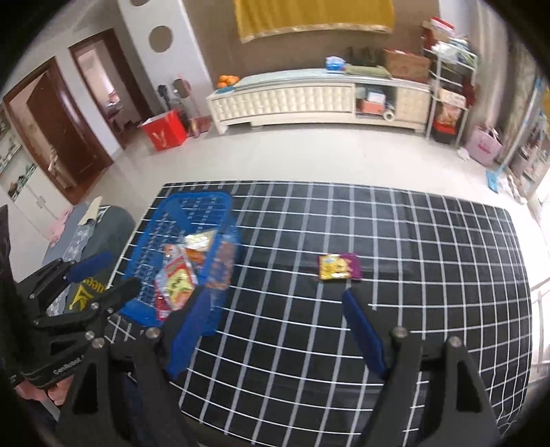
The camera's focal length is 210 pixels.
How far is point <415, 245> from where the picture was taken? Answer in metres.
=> 0.341 m or so.
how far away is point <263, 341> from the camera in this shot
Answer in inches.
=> It's 12.0 in away.
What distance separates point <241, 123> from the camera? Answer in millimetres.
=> That's 1679 mm.
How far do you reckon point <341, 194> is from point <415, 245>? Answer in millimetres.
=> They're about 196 mm apart.
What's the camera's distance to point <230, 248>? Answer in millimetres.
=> The camera is 363 mm from point <230, 248>.
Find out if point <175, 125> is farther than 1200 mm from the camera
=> yes
